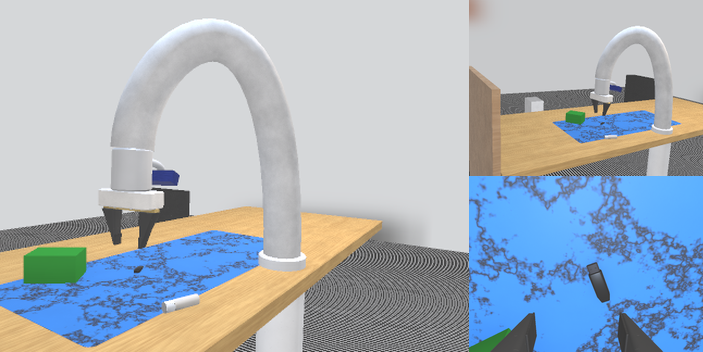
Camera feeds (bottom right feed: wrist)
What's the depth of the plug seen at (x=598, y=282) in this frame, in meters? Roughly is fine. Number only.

0.16

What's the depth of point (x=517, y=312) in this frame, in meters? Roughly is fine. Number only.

0.17

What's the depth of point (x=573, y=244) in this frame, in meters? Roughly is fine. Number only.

0.15

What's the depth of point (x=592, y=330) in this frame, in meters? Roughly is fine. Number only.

0.18

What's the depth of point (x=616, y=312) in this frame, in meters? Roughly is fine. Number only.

0.18

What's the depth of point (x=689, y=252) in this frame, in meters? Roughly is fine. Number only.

0.16

